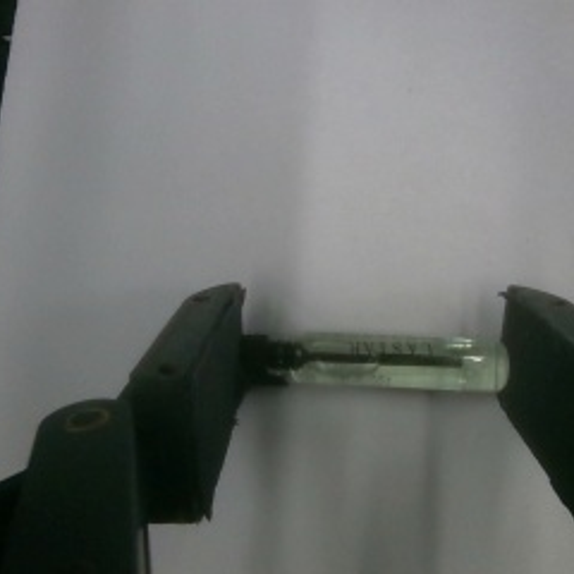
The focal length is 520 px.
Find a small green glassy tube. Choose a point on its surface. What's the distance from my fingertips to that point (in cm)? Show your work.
Where the fingertips would meet: pixel (365, 317), depth ≈ 11.2 cm
Small green glassy tube: pixel (429, 364), depth ≈ 8.7 cm
Forward = object depth - fingertip depth = 8.7 - 11.2 = -2.5 cm
Right of the fingertips ≈ 0.9 cm
Down from the fingertips ≈ 0.6 cm
Total distance = √(forward² + right² + down²) = √((-2.5)² + 0.9² + 0.6²) = 2.7 cm
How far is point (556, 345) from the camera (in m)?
0.075
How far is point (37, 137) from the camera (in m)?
0.115
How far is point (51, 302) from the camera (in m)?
0.112
